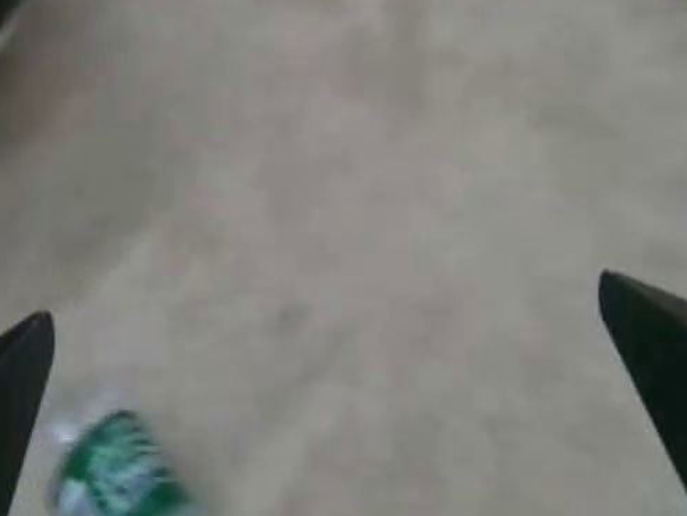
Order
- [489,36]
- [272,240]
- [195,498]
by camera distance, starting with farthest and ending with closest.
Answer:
[489,36], [272,240], [195,498]

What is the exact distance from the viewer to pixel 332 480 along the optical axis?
396mm

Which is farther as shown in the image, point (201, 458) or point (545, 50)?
point (545, 50)

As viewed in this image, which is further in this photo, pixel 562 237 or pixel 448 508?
pixel 562 237

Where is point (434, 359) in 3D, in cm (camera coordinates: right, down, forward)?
(5.3, 4.6, 43.0)

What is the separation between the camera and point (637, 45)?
0.55 m

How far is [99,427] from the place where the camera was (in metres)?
0.34

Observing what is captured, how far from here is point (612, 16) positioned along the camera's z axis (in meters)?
0.57

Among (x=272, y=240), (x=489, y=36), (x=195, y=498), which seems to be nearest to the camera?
(x=195, y=498)

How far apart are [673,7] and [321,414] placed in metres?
0.38

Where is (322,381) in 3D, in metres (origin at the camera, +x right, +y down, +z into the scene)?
(-0.014, 0.056, 0.423)

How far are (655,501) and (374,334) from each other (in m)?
0.17

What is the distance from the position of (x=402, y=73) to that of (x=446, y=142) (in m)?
0.06

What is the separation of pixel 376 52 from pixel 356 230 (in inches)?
5.30

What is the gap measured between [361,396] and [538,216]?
157mm

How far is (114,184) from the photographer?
49.0 centimetres

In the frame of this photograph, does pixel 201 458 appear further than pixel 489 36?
No

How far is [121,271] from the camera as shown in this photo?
0.46m

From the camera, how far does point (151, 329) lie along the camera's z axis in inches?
17.24

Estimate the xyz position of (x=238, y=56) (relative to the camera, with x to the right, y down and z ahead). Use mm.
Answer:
(-85, -121, 549)

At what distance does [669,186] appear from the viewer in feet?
1.61

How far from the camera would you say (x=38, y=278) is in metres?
0.45

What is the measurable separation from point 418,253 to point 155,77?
0.780 feet
